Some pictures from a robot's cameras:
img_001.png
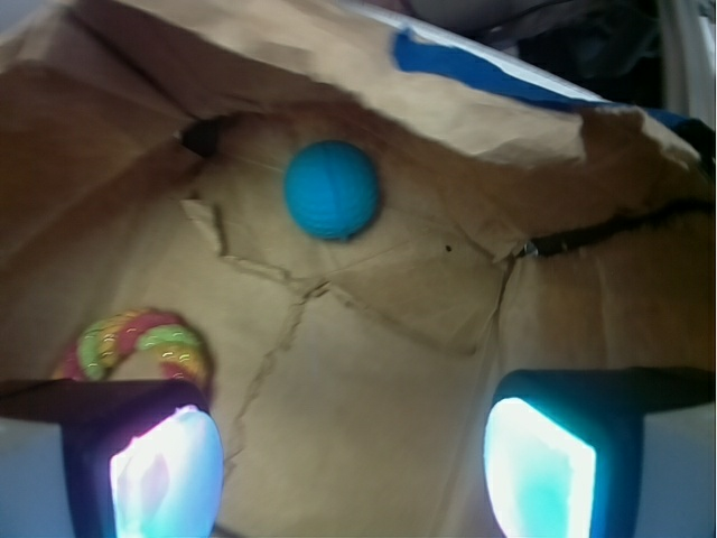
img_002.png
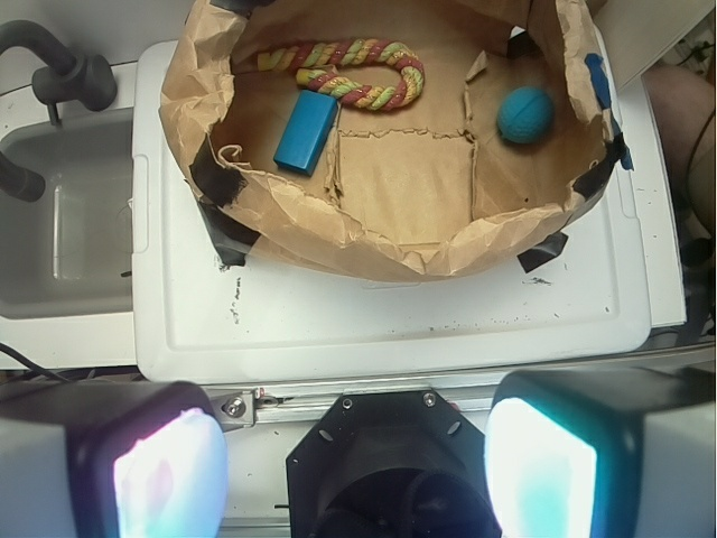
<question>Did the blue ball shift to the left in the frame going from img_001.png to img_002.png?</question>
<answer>No.</answer>
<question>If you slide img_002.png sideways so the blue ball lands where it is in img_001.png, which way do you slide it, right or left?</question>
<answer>Left.</answer>
